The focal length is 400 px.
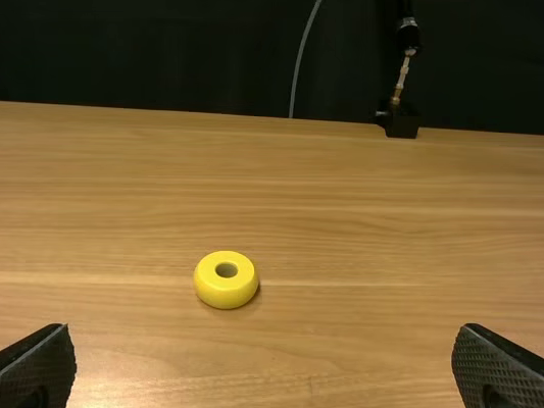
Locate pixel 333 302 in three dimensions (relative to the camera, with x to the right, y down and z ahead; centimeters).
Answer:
(4.7, 7.6, 30.6)

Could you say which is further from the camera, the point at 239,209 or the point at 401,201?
the point at 401,201

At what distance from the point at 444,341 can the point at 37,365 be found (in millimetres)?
282

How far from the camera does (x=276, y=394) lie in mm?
237

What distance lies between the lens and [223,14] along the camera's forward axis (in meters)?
0.598

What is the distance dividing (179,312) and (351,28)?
20.70 inches

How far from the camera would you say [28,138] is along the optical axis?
0.473 metres

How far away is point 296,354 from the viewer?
0.263 metres

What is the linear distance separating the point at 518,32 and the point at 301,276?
62.6cm

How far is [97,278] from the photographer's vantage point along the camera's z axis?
0.297 m

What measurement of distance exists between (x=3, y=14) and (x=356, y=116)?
22.36 inches

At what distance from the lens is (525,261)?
378 mm

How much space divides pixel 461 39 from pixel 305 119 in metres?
0.305

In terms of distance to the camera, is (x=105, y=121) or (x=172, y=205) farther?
(x=105, y=121)

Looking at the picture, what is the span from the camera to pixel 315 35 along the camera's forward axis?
24.61 inches

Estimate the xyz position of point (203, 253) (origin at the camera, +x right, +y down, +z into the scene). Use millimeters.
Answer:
(-58, 42, 336)

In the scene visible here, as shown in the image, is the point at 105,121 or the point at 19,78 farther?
the point at 19,78

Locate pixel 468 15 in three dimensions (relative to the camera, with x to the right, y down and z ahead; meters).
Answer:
(0.319, -0.305, 0.659)

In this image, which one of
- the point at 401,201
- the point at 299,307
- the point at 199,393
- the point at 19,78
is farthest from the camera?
the point at 19,78

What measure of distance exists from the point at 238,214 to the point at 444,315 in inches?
7.82

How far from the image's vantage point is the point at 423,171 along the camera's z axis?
51.4 centimetres

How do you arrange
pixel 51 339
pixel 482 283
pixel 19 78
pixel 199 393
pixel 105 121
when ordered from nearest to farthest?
pixel 51 339 → pixel 199 393 → pixel 482 283 → pixel 105 121 → pixel 19 78

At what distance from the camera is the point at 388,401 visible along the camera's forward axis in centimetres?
24.2
